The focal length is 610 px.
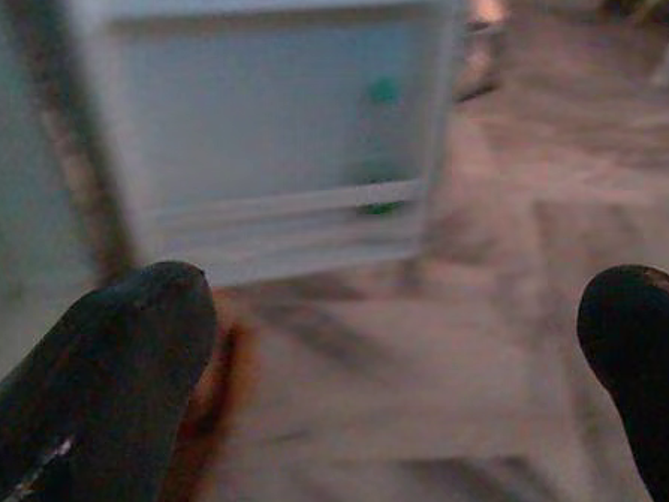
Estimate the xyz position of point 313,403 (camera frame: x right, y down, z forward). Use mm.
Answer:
(-33, 245, 970)

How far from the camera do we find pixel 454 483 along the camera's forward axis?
0.89 meters

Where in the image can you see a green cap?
[383, 92]

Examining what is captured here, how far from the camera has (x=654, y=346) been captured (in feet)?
0.28

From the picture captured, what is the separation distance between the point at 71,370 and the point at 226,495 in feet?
2.90

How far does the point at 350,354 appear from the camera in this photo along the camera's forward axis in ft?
3.41

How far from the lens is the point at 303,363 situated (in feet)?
3.35

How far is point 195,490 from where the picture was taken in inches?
32.16

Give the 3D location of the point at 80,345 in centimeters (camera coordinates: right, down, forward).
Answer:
(-2.9, 1.1, 7.0)

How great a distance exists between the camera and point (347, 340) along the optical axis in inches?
41.77

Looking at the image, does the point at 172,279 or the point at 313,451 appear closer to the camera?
the point at 172,279

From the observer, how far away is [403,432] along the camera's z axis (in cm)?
94.1

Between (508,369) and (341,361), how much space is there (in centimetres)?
28.7

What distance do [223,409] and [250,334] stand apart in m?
0.18

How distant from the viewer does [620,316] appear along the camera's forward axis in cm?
9.3

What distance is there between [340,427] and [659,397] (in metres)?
0.90
